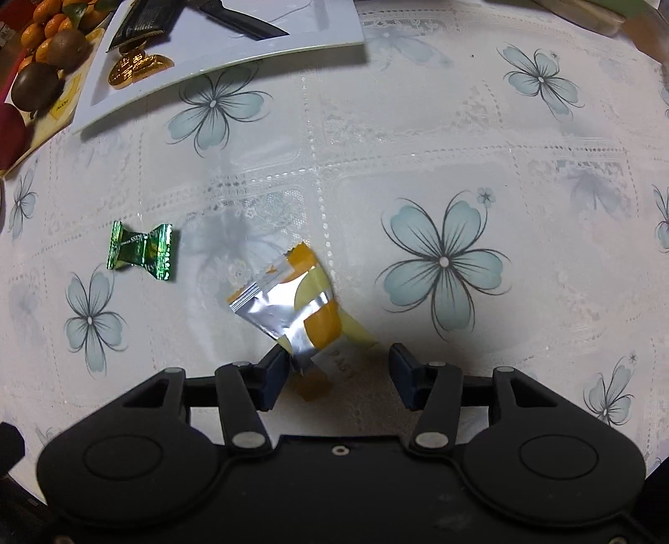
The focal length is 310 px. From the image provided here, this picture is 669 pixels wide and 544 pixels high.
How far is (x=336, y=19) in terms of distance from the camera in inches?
6.45

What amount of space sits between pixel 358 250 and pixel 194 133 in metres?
0.138

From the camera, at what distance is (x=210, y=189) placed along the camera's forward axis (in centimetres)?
17.8

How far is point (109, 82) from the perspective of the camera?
17.8 cm

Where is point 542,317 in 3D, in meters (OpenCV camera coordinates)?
(0.125, 0.027, 0.166)

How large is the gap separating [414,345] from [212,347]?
0.118m

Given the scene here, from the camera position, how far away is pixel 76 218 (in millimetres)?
181

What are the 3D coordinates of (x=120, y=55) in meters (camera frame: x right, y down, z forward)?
(-0.211, -0.208, 0.182)

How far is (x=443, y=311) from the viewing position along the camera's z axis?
16.9cm

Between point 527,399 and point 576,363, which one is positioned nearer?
point 527,399

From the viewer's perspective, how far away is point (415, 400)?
99mm

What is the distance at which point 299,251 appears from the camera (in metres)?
0.164

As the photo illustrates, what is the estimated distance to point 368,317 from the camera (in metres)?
0.170

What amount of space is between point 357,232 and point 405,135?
6.9cm

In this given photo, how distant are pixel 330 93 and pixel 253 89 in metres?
0.054

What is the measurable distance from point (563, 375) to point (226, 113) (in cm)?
28.7

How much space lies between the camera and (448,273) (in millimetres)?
170

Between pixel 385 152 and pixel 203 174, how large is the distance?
0.378ft

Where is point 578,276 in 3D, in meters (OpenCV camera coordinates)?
(0.159, 0.002, 0.166)

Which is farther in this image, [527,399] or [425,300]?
[425,300]
